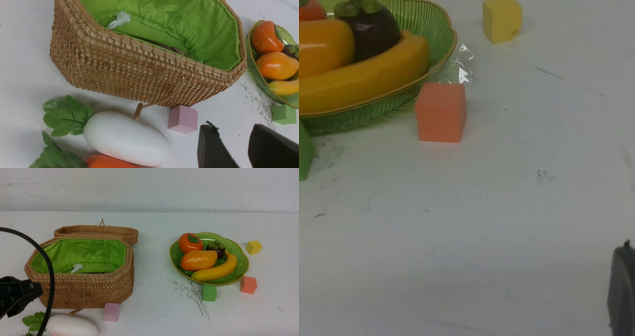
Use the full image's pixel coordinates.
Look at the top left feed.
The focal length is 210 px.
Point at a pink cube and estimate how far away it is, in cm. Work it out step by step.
Position in the image: (183, 118)
Edge pixels: (168, 118), (197, 120)
Span in pixels = sqrt((197 - 168)**2 + (120 - 118)**2) = 29 px
Actual span ~ 4.8 cm
Depth = focal length * actual span / span in pixels = 210 * 4.8 / 29 = 34.8 cm
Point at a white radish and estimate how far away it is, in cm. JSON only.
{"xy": [126, 138], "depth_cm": 27.0}
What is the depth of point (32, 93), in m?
0.288
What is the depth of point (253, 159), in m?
0.114
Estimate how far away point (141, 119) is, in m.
0.346
